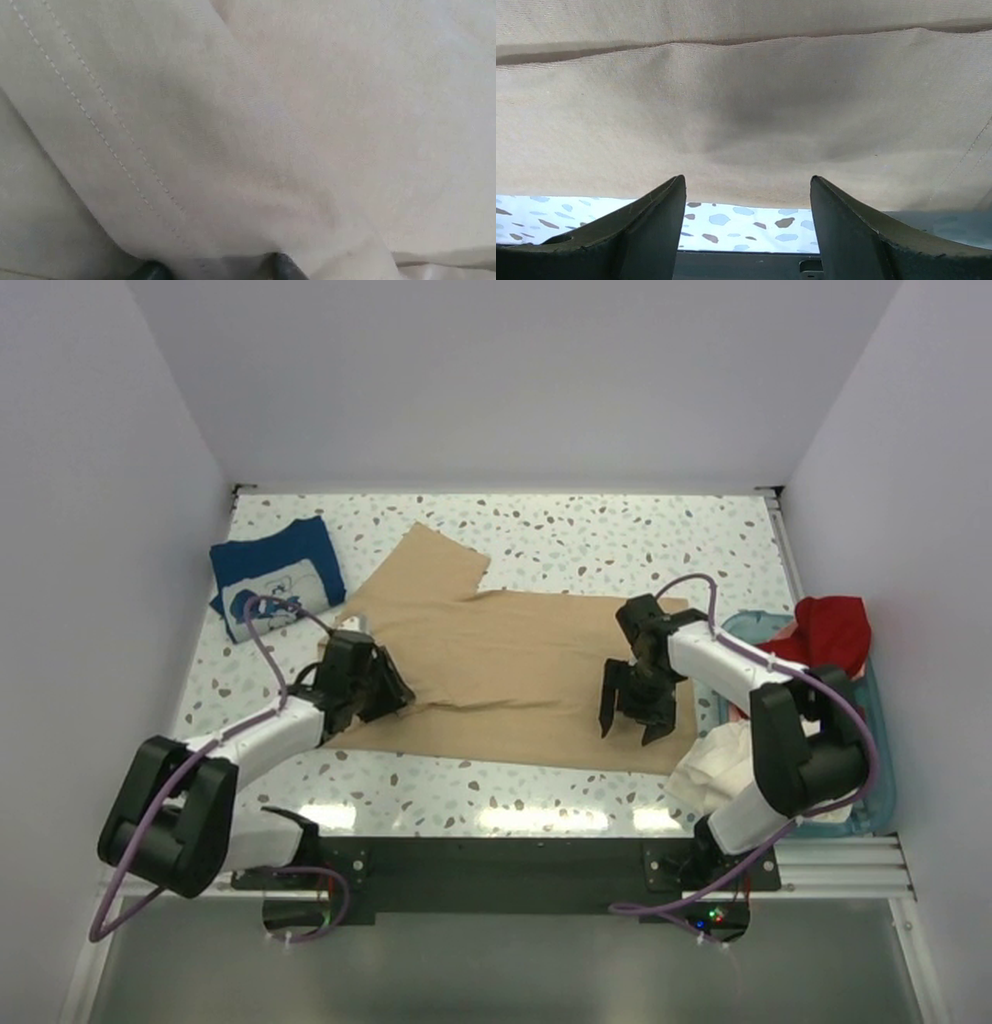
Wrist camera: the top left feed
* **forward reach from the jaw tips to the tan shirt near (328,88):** 6.0cm
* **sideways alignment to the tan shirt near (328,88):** Right 4.0cm
